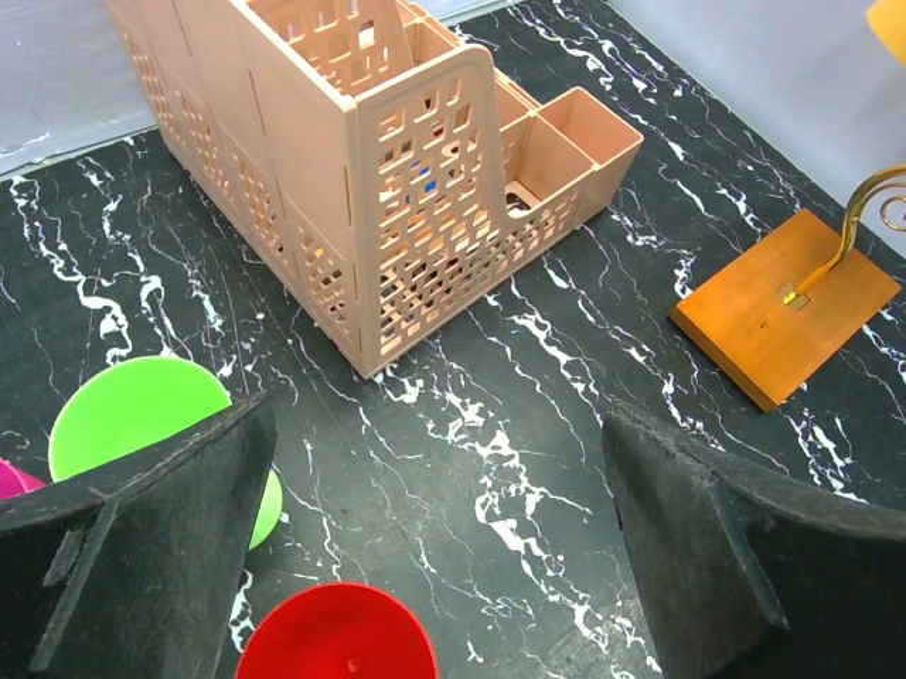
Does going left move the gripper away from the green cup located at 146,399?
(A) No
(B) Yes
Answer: A
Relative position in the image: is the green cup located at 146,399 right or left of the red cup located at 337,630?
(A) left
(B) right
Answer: A
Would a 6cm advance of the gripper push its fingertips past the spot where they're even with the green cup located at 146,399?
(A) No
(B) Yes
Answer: A
